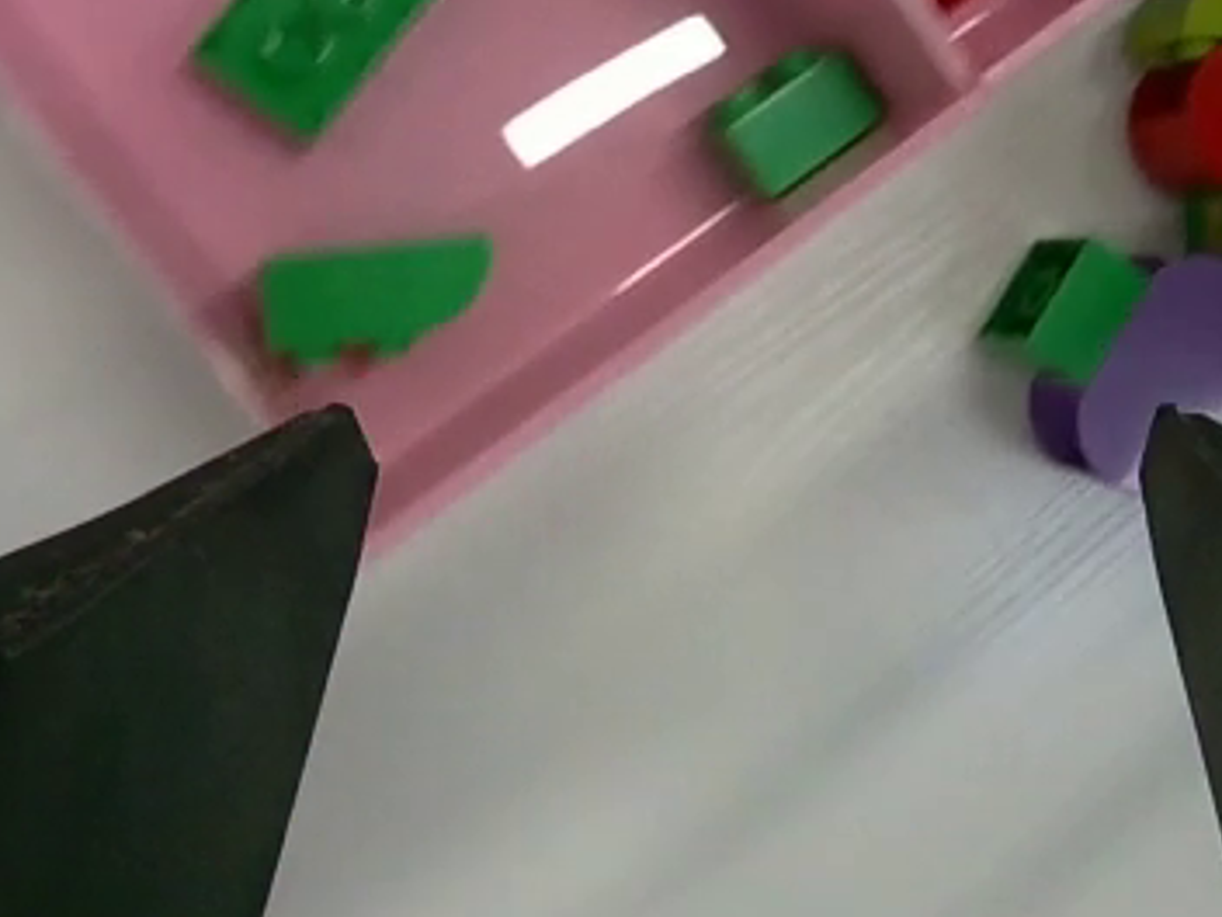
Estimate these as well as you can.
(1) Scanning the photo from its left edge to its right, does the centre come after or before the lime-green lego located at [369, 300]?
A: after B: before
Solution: A
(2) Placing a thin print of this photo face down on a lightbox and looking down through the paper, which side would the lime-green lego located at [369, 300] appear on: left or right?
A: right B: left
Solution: A
